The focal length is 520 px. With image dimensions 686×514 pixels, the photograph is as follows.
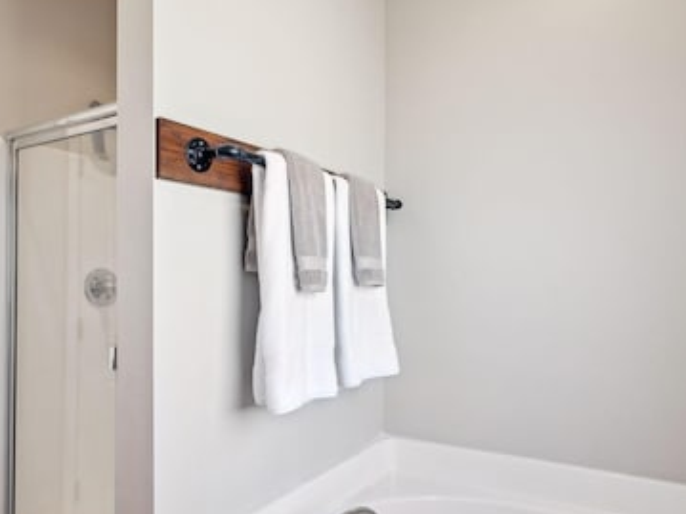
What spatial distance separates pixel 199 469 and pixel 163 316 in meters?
0.38

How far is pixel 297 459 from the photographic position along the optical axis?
153 centimetres

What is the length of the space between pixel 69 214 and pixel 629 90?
6.77 feet

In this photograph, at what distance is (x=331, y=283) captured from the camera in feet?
4.96

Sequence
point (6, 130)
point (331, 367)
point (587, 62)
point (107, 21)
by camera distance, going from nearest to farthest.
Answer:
point (331, 367) < point (587, 62) < point (6, 130) < point (107, 21)

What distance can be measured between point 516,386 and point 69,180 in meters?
1.87

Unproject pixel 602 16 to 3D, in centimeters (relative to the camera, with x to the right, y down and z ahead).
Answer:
(83, -76, 172)

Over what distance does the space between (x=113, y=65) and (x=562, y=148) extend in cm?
218

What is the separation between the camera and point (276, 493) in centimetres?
143

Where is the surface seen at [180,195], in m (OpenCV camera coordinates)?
(-0.37, -0.13, 1.19)

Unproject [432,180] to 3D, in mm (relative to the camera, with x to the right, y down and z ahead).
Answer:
(339, -280, 1987)

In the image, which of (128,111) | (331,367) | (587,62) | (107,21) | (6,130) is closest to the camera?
(128,111)

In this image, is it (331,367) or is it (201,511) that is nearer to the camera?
(201,511)

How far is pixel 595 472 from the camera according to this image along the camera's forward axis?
1.63m

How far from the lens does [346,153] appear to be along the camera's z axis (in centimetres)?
185

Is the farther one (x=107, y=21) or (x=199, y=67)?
(x=107, y=21)

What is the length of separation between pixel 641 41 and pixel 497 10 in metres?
0.49

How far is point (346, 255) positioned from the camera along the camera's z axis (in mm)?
1548

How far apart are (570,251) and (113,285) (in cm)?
169

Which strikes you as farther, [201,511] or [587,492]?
[587,492]

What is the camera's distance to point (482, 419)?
1.84 meters

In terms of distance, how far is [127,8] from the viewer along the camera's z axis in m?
1.20

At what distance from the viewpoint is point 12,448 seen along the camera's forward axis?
6.63 ft
